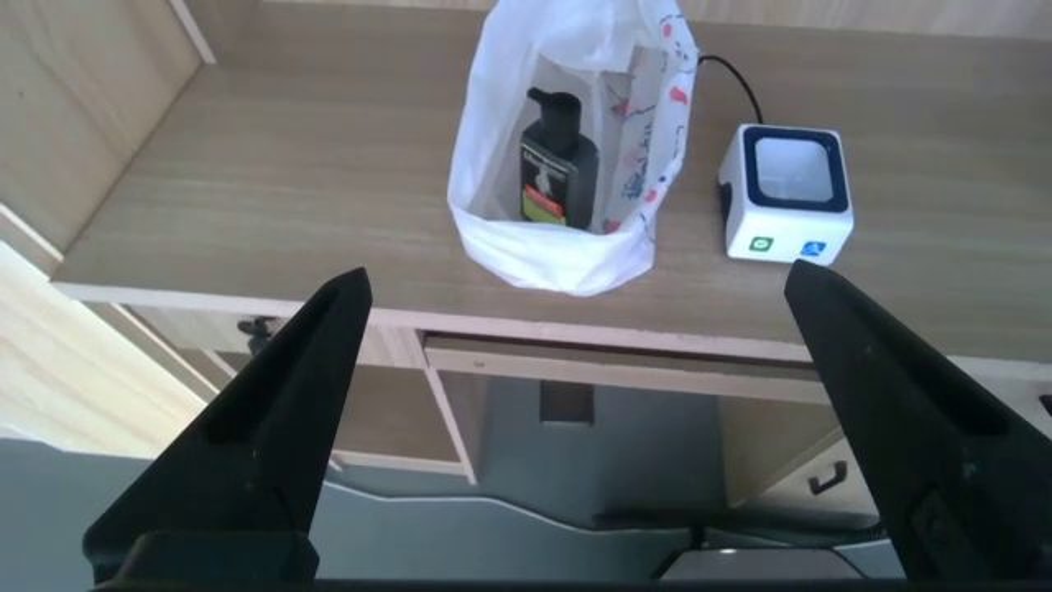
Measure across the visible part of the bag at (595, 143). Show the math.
True span ≈ 17.3 cm
Edge pixels: (459, 123), (683, 157)
Span in the image = √((683 - 459)² + (157 - 123)²) = 227 px
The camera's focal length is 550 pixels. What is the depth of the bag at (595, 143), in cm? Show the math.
Distance from the camera = focal length × true span / span in the image = 550 × 17.3 / 227 = 41.9 cm
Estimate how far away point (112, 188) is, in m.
0.532
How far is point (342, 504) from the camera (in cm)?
103.9
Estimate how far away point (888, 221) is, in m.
0.503
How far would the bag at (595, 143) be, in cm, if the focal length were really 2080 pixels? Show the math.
Distance from the camera = focal length × true span / span in the image = 2080 × 17.3 / 227 = 158.5 cm
